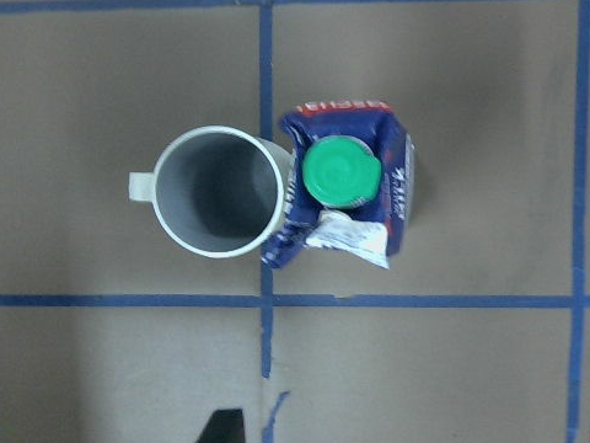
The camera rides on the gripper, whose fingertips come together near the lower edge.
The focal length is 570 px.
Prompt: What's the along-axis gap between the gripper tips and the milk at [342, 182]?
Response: ~9.7 centimetres.

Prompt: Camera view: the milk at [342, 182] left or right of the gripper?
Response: Left.

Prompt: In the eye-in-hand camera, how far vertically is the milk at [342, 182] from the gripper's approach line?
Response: Up by 6.3 centimetres.

